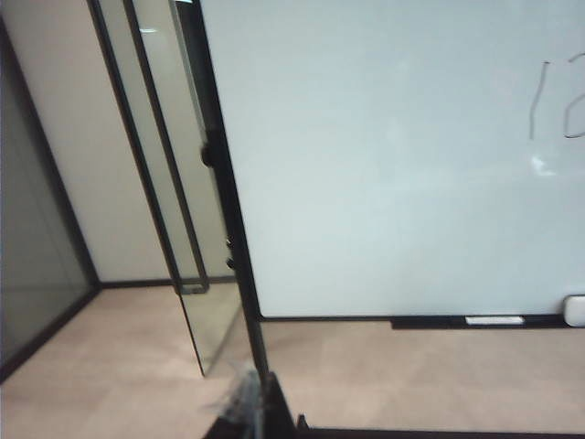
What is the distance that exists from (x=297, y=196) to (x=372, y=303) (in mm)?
291

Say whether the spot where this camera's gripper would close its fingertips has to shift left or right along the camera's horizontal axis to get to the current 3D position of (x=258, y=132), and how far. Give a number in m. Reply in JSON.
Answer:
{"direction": "left", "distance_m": 0.072}

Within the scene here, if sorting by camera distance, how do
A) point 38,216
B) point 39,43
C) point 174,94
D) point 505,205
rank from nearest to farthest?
point 505,205 < point 174,94 < point 39,43 < point 38,216

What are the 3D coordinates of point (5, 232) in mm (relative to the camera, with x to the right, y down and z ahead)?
(-1501, 61, 2115)

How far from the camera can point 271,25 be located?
0.71 meters

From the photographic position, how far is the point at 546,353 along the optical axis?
167.1 centimetres

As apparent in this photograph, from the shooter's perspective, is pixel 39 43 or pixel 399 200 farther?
pixel 39 43

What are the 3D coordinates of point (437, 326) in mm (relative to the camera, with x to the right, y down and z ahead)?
(290, 223, 880)

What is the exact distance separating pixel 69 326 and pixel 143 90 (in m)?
1.66

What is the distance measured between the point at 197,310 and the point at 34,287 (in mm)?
1107

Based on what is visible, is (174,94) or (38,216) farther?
(38,216)

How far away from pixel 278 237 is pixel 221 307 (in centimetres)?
134.2

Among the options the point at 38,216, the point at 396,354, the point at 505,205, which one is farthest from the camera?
the point at 38,216

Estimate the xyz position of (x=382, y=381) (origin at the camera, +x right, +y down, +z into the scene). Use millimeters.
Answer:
(328, 644, 1663)

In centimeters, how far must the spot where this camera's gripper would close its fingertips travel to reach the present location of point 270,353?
192.5

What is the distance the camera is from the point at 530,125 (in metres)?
0.71

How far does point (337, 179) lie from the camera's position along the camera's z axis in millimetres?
805

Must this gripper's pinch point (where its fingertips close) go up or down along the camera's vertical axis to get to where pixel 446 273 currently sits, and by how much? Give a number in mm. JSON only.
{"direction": "down", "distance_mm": 71}

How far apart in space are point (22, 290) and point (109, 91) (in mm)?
1148

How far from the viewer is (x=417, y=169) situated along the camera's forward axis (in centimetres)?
77.2

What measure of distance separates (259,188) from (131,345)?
1.69 metres

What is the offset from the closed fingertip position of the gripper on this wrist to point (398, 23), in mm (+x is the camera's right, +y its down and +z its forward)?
(169, -360, 586)

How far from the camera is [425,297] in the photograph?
2.883 feet

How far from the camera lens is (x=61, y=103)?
221.1 cm

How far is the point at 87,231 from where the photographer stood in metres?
2.54

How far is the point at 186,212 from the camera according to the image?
1627mm

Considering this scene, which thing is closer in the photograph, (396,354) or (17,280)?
(396,354)
